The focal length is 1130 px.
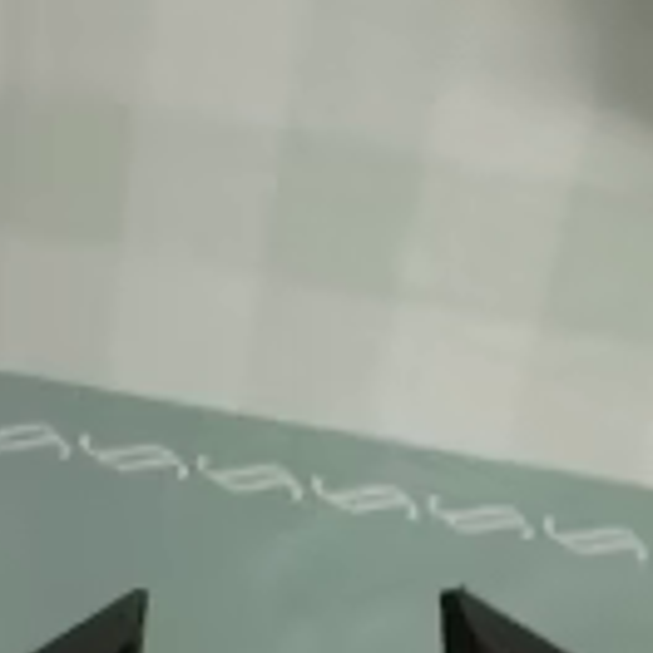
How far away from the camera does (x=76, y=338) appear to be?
33.4cm

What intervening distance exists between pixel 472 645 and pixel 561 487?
0.180 meters

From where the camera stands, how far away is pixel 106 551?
0.351 m

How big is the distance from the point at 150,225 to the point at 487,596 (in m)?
0.153

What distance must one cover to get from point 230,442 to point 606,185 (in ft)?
0.432

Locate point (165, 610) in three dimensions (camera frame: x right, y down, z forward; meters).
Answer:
(-0.051, 0.091, 0.355)

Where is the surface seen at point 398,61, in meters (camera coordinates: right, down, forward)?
(0.019, -0.071, 0.312)

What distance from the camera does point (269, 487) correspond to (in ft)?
1.135

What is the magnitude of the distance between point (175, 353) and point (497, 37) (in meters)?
0.126

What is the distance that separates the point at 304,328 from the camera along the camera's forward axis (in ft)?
1.092

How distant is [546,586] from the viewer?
0.350 m

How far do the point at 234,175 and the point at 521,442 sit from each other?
0.116 meters

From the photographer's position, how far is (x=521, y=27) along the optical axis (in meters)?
0.310

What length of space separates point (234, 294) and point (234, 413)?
37 millimetres

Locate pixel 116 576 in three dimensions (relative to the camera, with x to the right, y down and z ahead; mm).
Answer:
(-67, 79, 353)

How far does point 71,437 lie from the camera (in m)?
0.342

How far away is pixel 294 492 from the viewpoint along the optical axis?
1.135 ft

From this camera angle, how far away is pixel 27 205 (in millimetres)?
323
